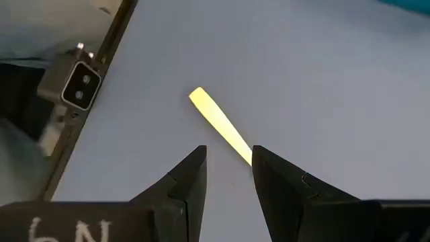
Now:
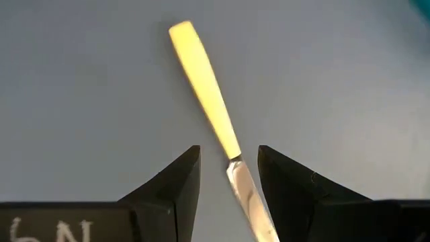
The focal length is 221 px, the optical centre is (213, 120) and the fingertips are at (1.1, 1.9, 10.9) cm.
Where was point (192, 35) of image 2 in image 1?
[204, 94]
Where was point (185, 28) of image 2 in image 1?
[198, 91]
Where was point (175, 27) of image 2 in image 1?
[192, 93]
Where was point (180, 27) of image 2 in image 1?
[195, 91]
